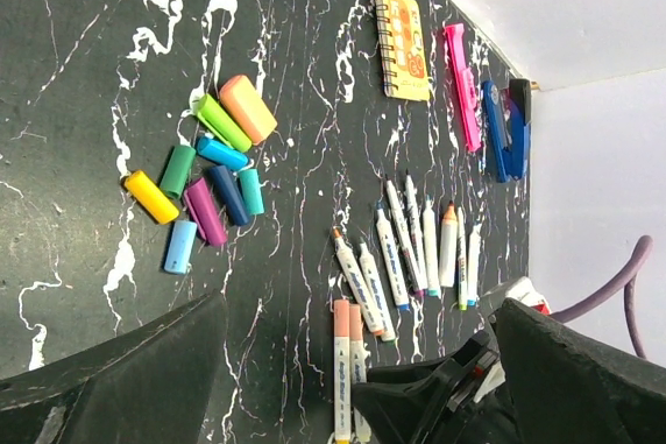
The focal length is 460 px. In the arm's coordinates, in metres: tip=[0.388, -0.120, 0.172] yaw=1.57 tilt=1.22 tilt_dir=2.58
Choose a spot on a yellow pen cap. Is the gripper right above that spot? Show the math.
Yellow pen cap: pixel (137, 184)
Where the gripper would land: (116, 290)
Offset right in the image ≈ 0.005 m
Offset up in the image ≈ 0.056 m
Image right, in the arm's axes = (cos(yaw), sin(yaw)) = (cos(1.57), sin(1.57)) = (0.001, 1.000)
Image up, in the arm's axes = (-sin(yaw), cos(yaw)) = (-1.000, 0.001)
Move = offset right × image right + offset up × image up = 0.005 × (0.001, 1.000) + 0.056 × (-1.000, 0.001) = (-0.056, 0.005) m
Goal = tip + move = (0.388, -0.120) + (-0.056, 0.005) = (0.332, -0.115) m
Distance to move = √((-0.056)² + 0.005²) = 0.056 m
Lined up (within 0.02 m)? 0.056 ≥ 0.02, so no
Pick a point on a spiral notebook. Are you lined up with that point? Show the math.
Spiral notebook: pixel (397, 11)
Where the gripper would land: (116, 290)
Offset right in the image ≈ 0.255 m
Offset up in the image ≈ 0.267 m
Image right, in the arm's axes = (cos(yaw), sin(yaw)) = (cos(1.57), sin(1.57)) = (0.001, 1.000)
Image up, in the arm's axes = (-sin(yaw), cos(yaw)) = (-1.000, 0.001)
Move = offset right × image right + offset up × image up = 0.255 × (0.001, 1.000) + 0.267 × (-1.000, 0.001) = (-0.267, 0.255) m
Goal = tip + move = (0.388, -0.120) + (-0.267, 0.255) = (0.121, 0.135) m
Distance to move = √((-0.267)² + 0.255²) = 0.369 m
Lined up (within 0.02 m)? 0.369 ≥ 0.02, so no
